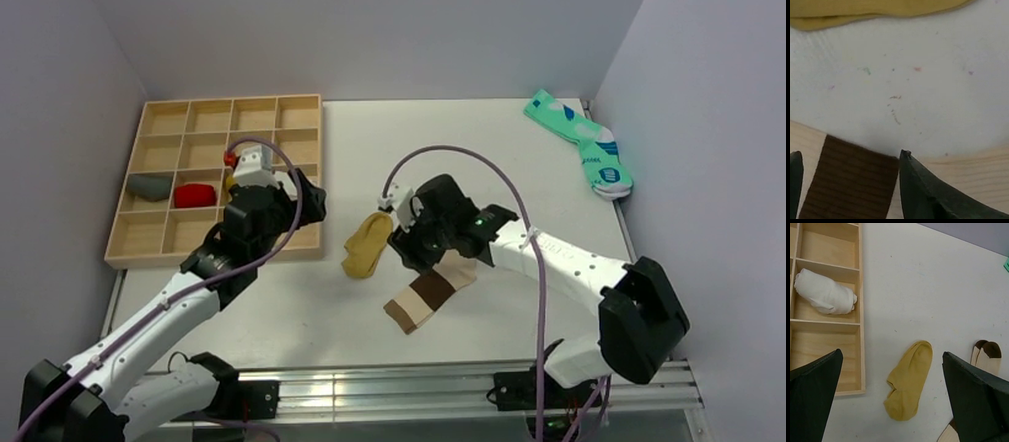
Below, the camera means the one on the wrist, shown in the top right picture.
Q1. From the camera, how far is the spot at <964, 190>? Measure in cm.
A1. Approx. 25.8 centimetres.

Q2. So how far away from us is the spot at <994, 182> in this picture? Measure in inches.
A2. Approx. 10.2 inches.

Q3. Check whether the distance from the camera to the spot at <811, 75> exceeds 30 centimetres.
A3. No.

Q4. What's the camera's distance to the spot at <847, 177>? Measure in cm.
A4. Approx. 23.9 centimetres.

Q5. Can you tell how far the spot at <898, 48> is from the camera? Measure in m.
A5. Approx. 0.234 metres.

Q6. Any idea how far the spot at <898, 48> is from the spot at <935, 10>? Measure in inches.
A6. Approx. 1.5 inches.

